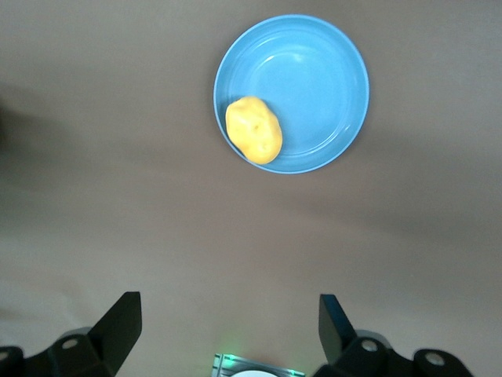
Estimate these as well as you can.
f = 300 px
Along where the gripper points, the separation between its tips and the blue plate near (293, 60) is 0.250 m.
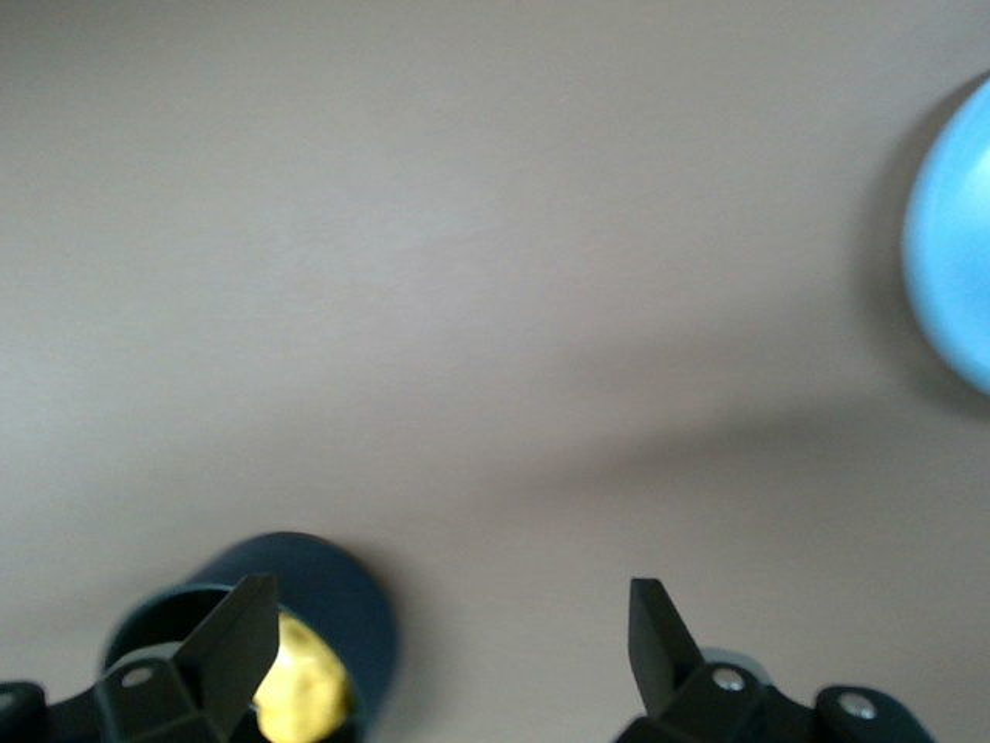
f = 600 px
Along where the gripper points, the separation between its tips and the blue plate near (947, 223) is 0.167 m.
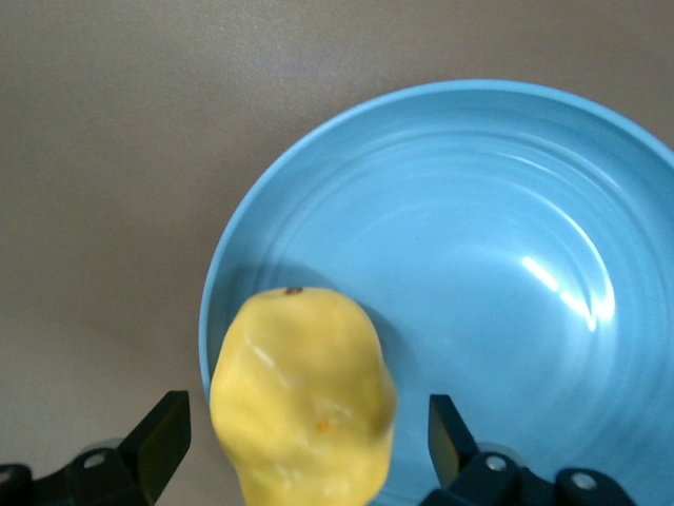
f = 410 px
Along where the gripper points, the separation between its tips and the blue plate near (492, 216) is 0.006 m.
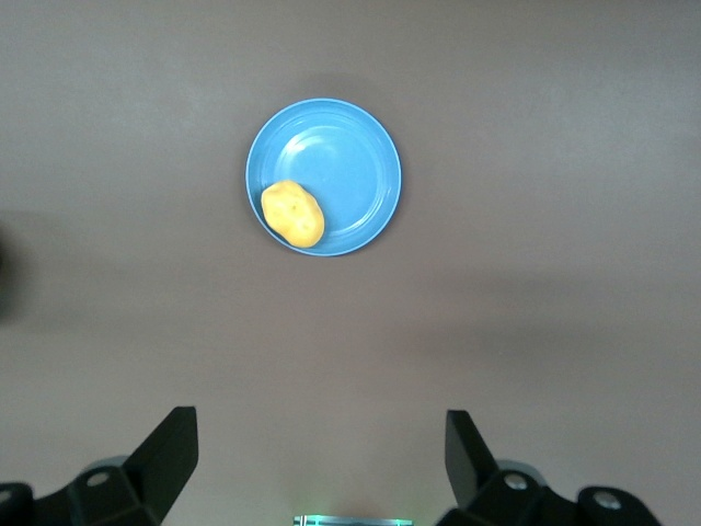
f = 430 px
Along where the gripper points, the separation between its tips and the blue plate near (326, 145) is 0.414 m.
